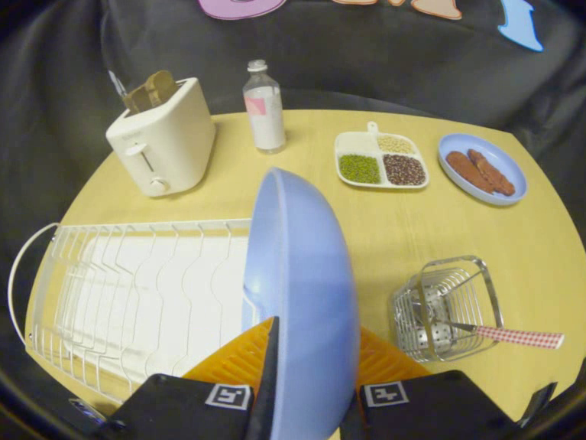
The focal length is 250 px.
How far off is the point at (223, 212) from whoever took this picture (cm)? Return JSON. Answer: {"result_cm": 38.1}
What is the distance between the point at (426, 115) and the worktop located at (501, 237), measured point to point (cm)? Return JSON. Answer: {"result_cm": 54.0}
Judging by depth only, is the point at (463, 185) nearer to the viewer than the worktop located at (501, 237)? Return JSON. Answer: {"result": false}
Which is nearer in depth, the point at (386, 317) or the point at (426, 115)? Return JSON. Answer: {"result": "point at (386, 317)"}
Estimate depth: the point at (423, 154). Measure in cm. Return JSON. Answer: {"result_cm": 43.5}
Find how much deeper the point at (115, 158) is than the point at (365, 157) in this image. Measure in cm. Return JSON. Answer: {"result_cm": 13.6}
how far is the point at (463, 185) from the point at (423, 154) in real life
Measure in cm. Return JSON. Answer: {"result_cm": 12.1}
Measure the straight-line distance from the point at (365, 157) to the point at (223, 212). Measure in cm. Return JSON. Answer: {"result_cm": 26.4}
